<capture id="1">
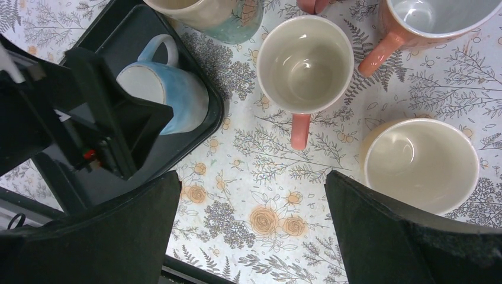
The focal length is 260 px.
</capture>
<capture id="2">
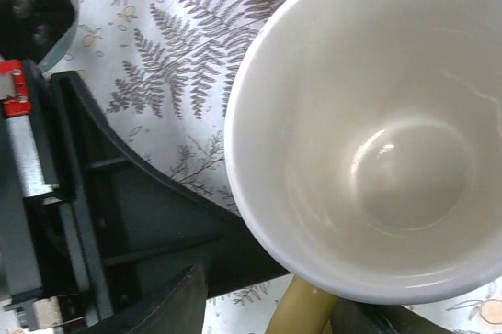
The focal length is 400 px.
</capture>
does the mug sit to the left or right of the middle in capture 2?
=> right
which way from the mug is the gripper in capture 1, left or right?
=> right
